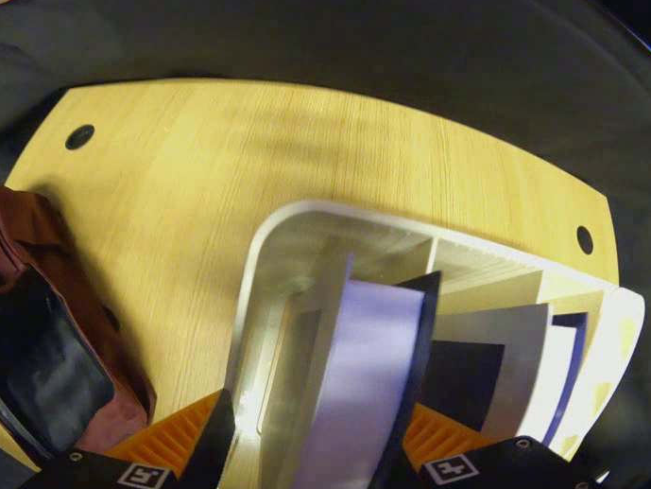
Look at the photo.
Q: Verify: point [367, 381] has smaller depth from the camera than point [164, 224].
A: Yep.
Q: Which one's further back, point [324, 138] or point [323, 380]?
A: point [324, 138]
Q: From this vantage point, how far off is point [237, 156] (cm)? Digits only.
A: 35.3
Q: Checking: how far is point [257, 219] from my camera right now (cm)? Digits only.
A: 33.4
Q: Find the depth of point [280, 47]. Give it in cm. Digits only.
A: 29.6
Q: Say how far point [367, 381] is from point [257, 219]. Give it in cm. Digits only.
A: 27.8
